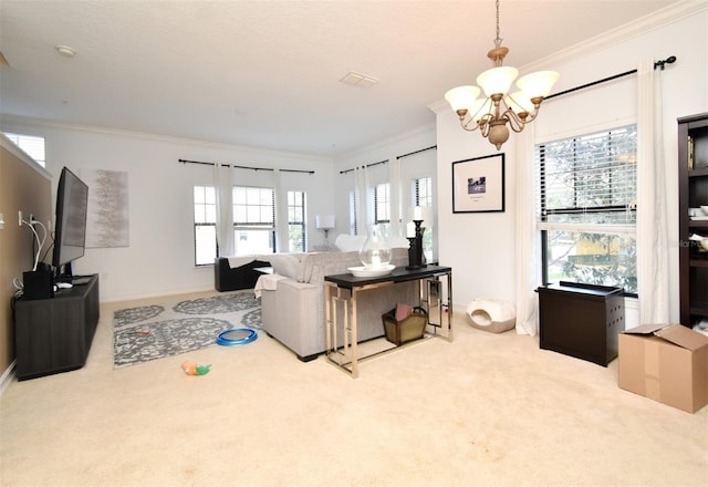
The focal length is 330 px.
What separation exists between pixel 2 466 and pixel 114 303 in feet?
13.3

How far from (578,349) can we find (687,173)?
1.48 m

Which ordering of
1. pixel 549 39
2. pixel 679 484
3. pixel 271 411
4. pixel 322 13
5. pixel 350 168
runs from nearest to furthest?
pixel 679 484 < pixel 271 411 < pixel 322 13 < pixel 549 39 < pixel 350 168

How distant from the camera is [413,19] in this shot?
8.31ft

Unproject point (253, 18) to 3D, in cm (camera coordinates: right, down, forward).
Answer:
(-74, -167, 248)

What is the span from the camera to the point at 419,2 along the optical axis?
7.70 ft

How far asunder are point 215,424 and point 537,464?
169 cm

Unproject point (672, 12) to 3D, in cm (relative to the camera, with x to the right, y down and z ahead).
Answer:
(239, -173, 251)

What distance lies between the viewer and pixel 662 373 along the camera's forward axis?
2.04m

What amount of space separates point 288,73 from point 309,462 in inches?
131

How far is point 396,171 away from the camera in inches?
228

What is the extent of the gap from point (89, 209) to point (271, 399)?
475cm

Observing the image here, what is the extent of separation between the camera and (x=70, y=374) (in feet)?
8.66

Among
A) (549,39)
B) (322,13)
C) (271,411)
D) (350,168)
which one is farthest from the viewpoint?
(350,168)

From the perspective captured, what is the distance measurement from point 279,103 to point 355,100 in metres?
0.96

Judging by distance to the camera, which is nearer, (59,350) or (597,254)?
(59,350)

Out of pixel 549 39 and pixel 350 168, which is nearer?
pixel 549 39

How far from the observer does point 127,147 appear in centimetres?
535

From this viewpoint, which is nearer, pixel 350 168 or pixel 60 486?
pixel 60 486

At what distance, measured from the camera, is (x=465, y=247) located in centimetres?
419

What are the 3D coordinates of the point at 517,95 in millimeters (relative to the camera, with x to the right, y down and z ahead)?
(1013, -916, 2076)

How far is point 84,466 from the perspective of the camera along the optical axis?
1.60m

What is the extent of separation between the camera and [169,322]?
4.05 m
